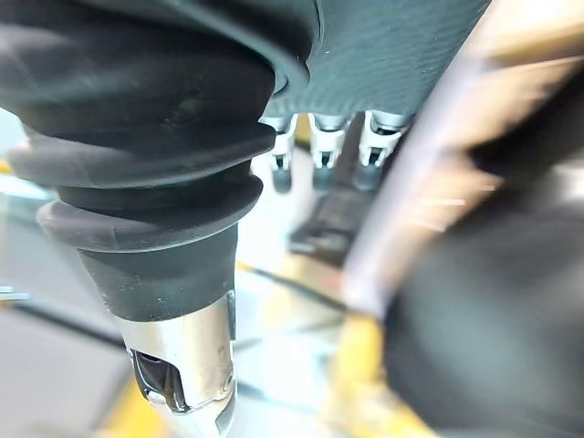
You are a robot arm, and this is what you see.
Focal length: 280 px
the spot at pixel (130,307) distance from viewpoint:
7 centimeters
measured depth of the spot at pixel (232,325):
9 centimeters
shallower of the spot at pixel (248,124) and the spot at pixel (411,69):
the spot at pixel (248,124)
camera range to the spot at pixel (286,109):
10 centimeters
closest between the spot at pixel (557,83) and the spot at pixel (318,60):
the spot at pixel (318,60)
